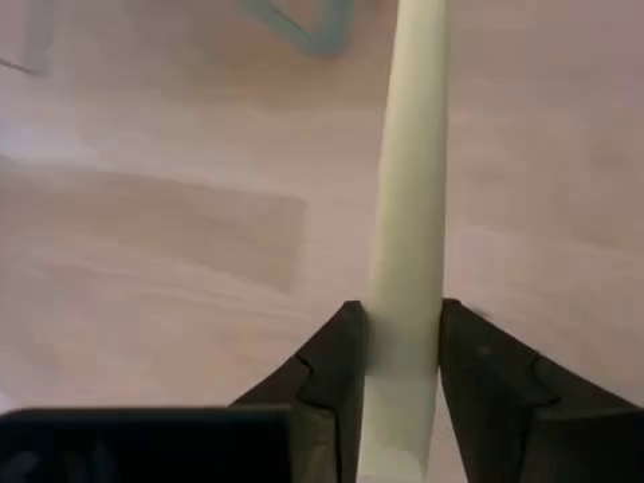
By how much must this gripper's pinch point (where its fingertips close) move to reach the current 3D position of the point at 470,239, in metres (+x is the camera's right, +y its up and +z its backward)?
(0.042, 0.020, -0.065)

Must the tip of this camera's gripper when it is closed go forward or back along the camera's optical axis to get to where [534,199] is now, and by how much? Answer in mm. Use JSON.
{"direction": "forward", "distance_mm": 52}

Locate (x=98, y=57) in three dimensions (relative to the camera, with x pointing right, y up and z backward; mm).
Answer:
(-168, 140, -339)

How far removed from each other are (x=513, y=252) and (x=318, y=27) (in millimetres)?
150

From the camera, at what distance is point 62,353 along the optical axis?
346 mm

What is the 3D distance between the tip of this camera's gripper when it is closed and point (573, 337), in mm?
85

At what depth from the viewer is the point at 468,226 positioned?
0.174 m

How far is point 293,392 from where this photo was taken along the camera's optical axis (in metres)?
0.061

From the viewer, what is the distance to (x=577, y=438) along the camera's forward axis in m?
0.045

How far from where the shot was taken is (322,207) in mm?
216

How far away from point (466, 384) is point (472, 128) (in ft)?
0.416

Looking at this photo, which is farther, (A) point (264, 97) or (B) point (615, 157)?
(A) point (264, 97)

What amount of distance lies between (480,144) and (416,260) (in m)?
0.102

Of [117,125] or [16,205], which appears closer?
[117,125]

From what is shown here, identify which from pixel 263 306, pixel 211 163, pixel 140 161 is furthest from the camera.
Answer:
pixel 140 161

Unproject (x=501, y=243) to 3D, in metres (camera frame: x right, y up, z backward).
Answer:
(0.071, -0.001, -0.166)

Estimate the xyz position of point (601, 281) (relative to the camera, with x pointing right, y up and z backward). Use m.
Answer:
(0.100, -0.014, -0.145)

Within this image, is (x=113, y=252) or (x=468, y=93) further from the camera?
(x=113, y=252)

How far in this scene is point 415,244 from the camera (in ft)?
0.302

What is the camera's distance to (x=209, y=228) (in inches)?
10.28

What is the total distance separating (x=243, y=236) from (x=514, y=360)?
193 mm

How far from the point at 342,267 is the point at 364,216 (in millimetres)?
27

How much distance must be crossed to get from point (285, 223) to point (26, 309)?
0.283m

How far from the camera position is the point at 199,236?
10.47 inches

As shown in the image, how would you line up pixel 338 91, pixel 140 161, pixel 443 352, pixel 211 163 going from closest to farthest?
pixel 443 352 < pixel 338 91 < pixel 211 163 < pixel 140 161

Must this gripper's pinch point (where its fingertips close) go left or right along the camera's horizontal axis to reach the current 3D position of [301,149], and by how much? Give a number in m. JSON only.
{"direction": "left", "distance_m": 0.030}

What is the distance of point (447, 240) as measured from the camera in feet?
0.586
